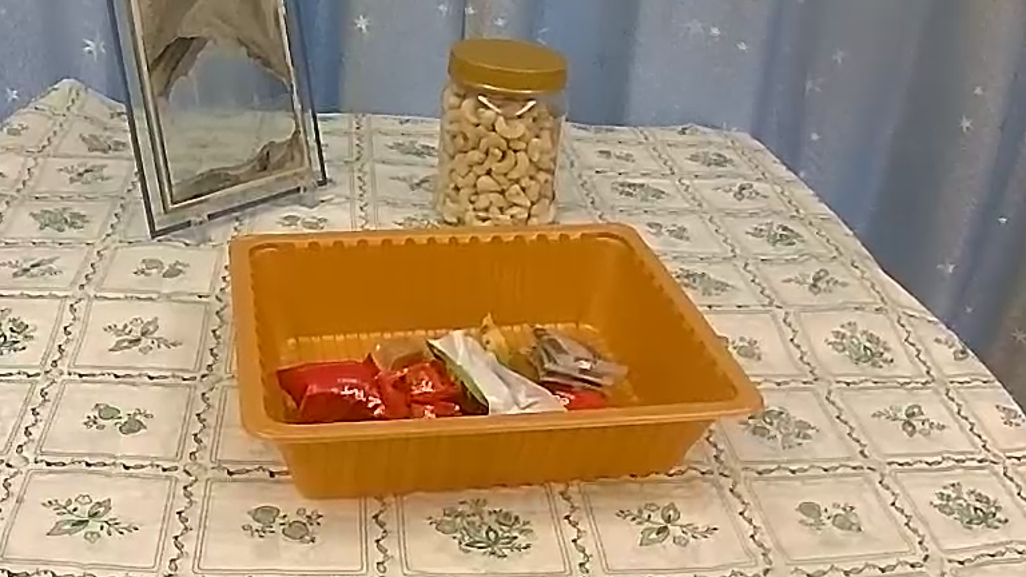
The orange plastic tray at (310, 295) appears at a camera distance of 25 inches.
Width-wise, the orange plastic tray at (310, 295) comes in at 11 inches.
